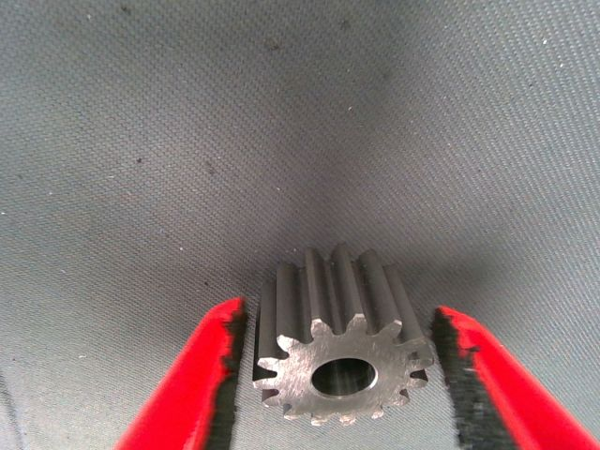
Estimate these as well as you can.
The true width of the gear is 1.5 inches.
